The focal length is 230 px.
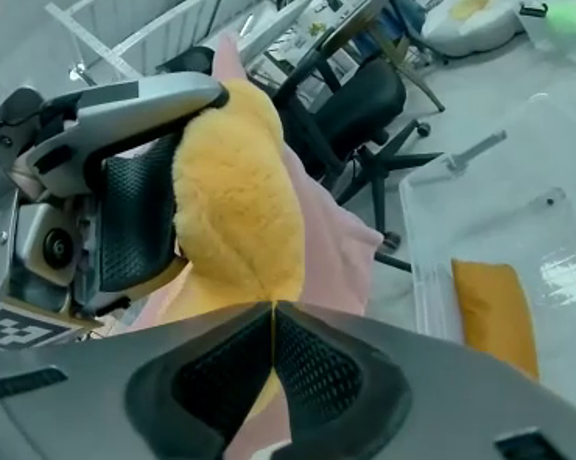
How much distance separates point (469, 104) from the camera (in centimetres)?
86.5

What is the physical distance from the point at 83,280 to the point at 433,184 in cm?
70.0

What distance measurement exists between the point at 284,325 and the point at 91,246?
104 mm

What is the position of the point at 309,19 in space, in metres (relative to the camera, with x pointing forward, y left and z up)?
(1.573, -0.214, 1.854)

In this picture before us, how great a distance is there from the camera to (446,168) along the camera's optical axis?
530 millimetres

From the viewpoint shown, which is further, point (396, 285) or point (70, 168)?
point (396, 285)

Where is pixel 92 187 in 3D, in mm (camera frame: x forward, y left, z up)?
(101, 104, 19)

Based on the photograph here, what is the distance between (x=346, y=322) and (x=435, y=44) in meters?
1.749

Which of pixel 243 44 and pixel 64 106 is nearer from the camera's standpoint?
pixel 64 106

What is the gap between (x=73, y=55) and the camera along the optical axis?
0.903 metres

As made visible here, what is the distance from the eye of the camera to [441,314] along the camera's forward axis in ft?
1.330

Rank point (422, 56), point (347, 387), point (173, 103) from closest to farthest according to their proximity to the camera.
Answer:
point (347, 387), point (173, 103), point (422, 56)

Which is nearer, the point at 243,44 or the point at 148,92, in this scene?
the point at 148,92

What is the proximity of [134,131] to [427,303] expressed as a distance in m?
0.472

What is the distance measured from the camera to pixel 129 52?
2.742 ft

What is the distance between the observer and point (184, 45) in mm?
1348

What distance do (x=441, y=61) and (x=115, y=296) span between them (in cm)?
196.0

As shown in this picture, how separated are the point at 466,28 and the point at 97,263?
1625mm

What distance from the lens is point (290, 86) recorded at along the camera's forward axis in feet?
1.659

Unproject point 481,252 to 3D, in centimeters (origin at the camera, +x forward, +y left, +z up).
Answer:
(57.8, -55.0, -8.6)

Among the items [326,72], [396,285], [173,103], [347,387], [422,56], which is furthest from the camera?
[422,56]

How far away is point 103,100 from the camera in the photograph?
0.081 m

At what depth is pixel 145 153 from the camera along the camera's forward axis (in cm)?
10.9
